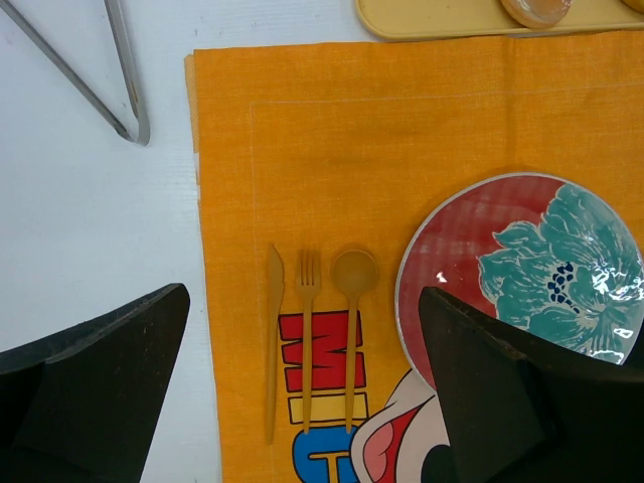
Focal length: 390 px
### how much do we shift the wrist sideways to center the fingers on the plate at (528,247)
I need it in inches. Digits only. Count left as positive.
-7.5

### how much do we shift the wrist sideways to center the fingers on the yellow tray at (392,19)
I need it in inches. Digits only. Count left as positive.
-2.7

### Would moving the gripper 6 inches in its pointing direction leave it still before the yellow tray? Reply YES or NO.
YES

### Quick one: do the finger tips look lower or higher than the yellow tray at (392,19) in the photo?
lower

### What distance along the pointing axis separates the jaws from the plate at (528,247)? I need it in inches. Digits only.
5.5

